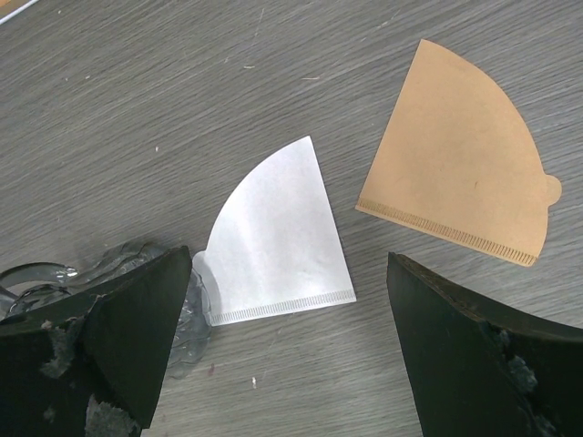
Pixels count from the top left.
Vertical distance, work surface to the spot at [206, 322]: 2.0 centimetres
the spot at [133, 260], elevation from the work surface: 3.1 centimetres
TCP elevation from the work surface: 10.2 centimetres
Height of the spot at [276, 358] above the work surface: 0.0 centimetres
